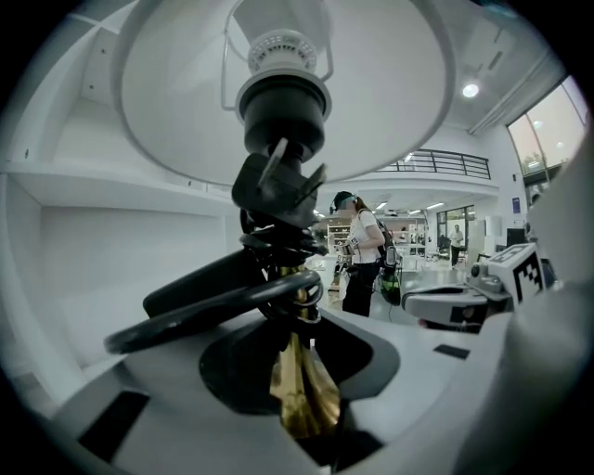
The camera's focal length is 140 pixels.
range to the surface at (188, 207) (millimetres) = 355
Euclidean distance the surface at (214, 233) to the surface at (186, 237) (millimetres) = 127
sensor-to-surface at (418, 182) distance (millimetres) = 2964
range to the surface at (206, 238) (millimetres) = 482
